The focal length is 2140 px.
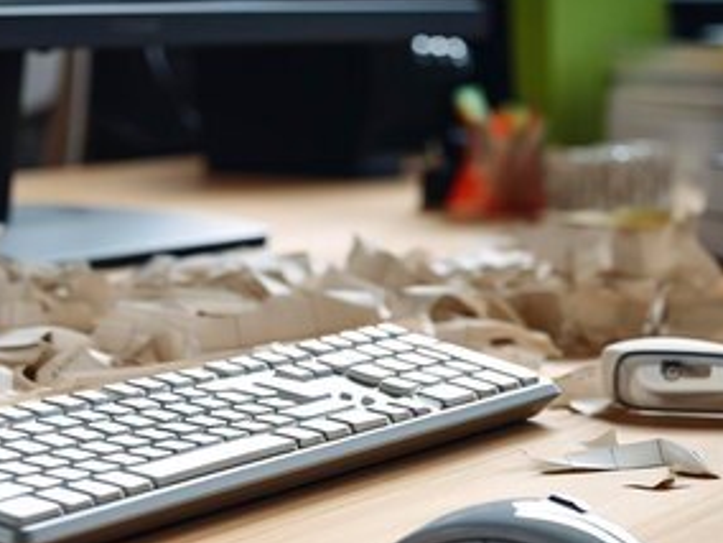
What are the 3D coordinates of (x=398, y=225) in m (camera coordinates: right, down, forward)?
(0.03, -0.04, 1.66)

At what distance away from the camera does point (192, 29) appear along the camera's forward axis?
1.42 m

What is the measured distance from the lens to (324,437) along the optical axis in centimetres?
85

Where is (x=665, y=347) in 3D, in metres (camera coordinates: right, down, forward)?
(0.14, 0.04, 1.00)

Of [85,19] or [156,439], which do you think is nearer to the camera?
[156,439]

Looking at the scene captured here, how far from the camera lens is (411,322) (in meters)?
1.11

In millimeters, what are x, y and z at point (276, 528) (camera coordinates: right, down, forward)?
(-31, 95, 784)

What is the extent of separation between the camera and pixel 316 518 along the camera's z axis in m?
0.80

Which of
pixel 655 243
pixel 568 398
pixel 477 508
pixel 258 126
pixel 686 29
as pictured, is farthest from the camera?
pixel 686 29

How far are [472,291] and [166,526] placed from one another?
0.46m

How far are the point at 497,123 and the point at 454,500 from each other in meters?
0.93

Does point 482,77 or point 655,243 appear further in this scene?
point 482,77

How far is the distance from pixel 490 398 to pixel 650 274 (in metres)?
0.34

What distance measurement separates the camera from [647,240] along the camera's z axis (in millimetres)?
1261

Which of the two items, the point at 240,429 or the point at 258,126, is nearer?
the point at 240,429

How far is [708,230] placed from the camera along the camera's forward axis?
150 centimetres

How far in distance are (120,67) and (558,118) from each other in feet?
1.49

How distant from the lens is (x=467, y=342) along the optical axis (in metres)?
1.11

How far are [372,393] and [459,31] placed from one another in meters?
0.81

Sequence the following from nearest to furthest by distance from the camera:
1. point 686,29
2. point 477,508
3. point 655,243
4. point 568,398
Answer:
point 477,508, point 568,398, point 655,243, point 686,29

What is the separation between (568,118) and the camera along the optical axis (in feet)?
6.92

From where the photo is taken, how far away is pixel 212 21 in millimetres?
1435

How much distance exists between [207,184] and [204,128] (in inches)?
4.3
